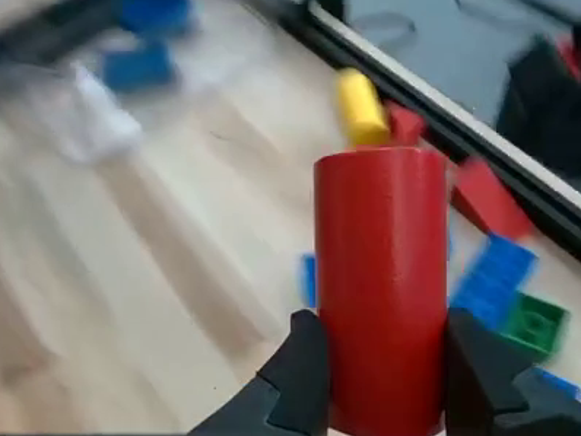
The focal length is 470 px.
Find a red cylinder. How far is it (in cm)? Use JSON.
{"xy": [383, 234], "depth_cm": 9.4}
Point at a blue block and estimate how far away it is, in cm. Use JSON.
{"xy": [155, 19], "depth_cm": 45.4}
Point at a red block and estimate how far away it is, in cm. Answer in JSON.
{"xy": [482, 201], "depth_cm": 32.8}
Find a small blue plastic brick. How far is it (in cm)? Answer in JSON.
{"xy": [489, 285], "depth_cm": 29.6}
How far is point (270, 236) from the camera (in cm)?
35.1
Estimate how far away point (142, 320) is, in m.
0.329
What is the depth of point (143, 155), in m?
0.401
